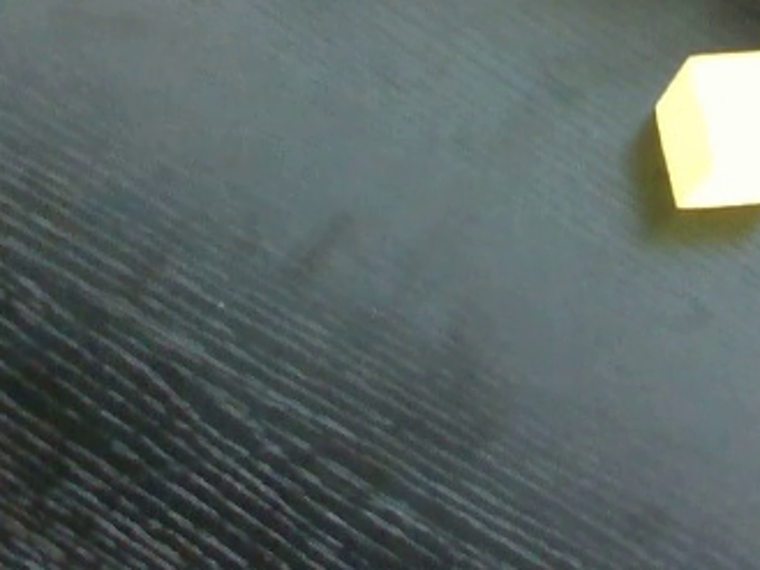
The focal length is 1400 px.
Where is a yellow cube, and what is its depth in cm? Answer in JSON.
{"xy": [740, 130], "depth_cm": 41.0}
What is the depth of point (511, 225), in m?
0.422
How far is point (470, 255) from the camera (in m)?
0.415
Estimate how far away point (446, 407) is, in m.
0.395
